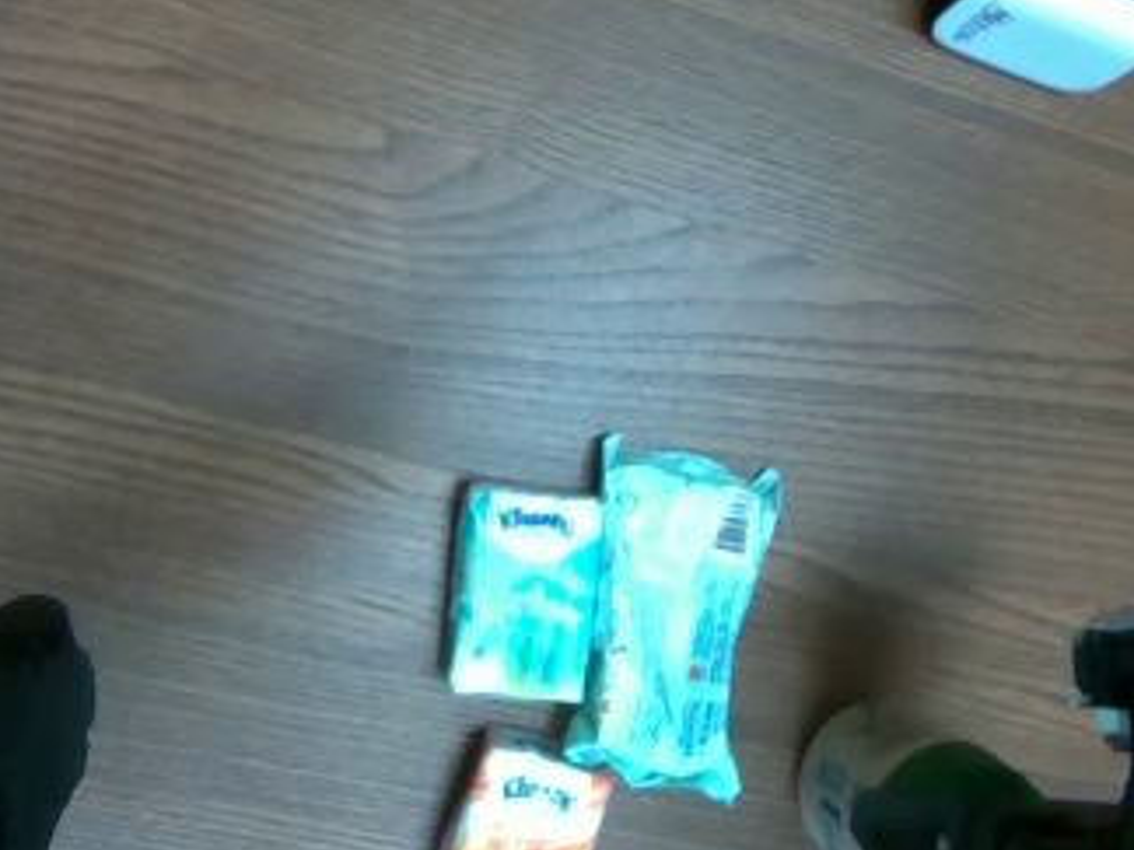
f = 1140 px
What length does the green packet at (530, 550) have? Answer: 7.4 cm.
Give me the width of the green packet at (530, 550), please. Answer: 5.0 cm.
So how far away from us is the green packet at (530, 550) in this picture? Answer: 41.9 cm.
